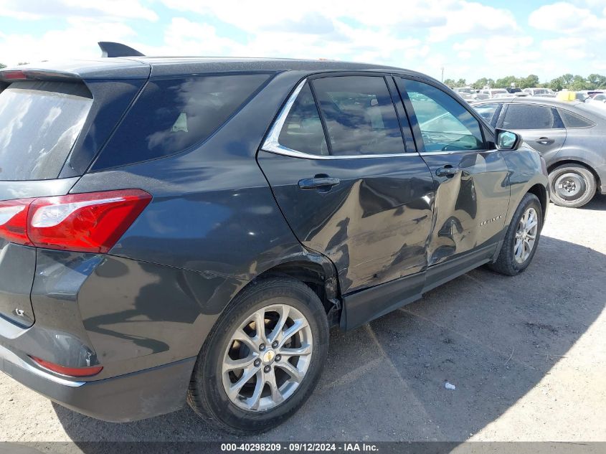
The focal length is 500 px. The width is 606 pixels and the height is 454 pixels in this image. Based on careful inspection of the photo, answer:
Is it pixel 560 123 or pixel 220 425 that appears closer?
pixel 220 425

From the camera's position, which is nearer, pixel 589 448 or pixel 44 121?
pixel 44 121

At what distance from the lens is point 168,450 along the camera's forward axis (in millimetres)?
2479

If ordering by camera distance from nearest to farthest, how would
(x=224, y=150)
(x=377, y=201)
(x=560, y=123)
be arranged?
1. (x=224, y=150)
2. (x=377, y=201)
3. (x=560, y=123)

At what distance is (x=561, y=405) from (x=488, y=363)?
51 cm

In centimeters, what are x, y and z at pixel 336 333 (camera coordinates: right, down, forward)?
(25, 78, 364)

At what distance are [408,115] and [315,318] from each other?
1524 millimetres

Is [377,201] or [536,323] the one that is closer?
[377,201]

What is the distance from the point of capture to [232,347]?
8.12ft

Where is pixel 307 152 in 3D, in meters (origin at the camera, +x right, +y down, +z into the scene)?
(0.02, -0.39, 2.61)

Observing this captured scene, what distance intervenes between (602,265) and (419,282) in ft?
9.40

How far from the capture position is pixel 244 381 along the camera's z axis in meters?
2.45

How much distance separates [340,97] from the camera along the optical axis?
114 inches

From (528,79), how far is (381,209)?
253ft

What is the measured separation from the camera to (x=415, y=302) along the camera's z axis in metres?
4.18

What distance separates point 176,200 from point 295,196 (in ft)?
2.09

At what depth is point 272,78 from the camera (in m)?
2.55

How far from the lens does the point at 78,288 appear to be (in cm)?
183

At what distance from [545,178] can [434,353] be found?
244cm

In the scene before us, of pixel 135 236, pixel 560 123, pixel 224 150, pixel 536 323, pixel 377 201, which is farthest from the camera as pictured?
pixel 560 123

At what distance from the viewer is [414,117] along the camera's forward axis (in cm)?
334

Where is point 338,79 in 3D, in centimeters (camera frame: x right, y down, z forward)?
(21, -87, 292)

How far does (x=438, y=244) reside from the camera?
349 cm
